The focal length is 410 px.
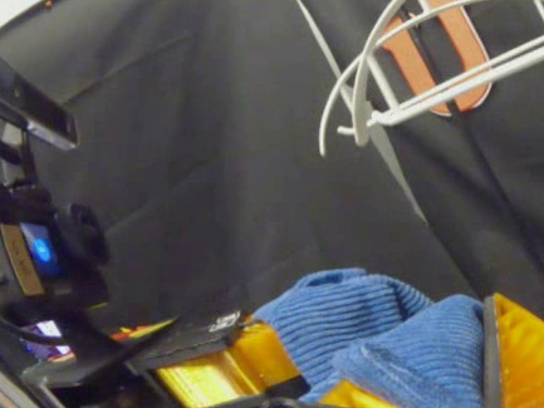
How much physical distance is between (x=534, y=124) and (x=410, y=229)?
1.693 ft

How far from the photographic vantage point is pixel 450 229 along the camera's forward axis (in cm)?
102.4

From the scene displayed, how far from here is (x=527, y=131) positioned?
645 mm

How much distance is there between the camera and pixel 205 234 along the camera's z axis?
116.3cm

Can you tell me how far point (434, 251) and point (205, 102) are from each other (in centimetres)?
79.6

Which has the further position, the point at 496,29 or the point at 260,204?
the point at 260,204

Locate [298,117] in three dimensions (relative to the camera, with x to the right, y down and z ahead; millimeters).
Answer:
(64, -251, 1033)

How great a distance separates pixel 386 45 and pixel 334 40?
19.3 cm

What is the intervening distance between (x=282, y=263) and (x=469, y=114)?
2.303 ft

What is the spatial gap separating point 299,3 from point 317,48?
0.614 ft

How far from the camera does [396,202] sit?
3.476ft

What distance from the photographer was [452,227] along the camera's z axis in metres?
1.012

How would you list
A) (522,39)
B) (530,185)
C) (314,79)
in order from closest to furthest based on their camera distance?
(522,39), (530,185), (314,79)

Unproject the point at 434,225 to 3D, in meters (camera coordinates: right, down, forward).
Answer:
(0.453, 0.074, 1.074)

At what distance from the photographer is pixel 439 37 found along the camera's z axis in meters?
0.723

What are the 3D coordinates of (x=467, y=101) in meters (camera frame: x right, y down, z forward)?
(0.402, -0.245, 0.740)

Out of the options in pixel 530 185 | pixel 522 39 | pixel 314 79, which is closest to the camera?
pixel 522 39

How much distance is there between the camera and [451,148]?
883mm

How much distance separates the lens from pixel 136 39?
1.059 m

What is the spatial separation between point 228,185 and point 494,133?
728 mm

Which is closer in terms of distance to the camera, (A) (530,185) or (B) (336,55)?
(A) (530,185)

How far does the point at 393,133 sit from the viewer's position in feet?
3.442
